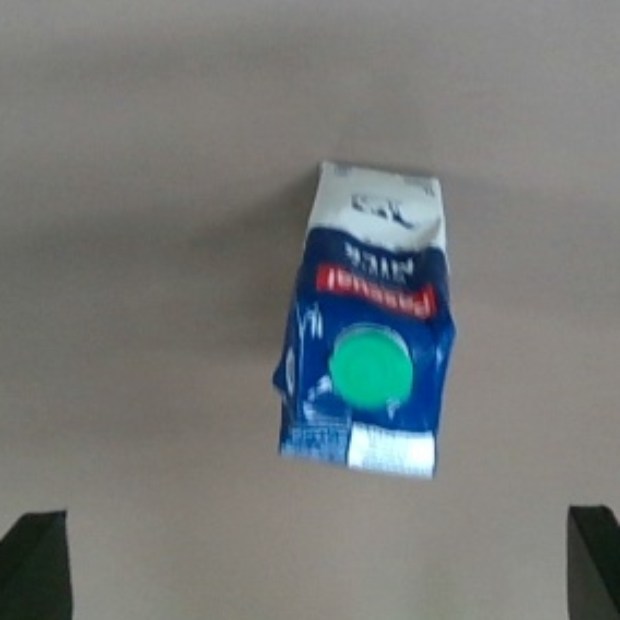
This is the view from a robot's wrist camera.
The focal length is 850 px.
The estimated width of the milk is 70 mm.
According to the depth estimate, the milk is 351 mm from the camera.
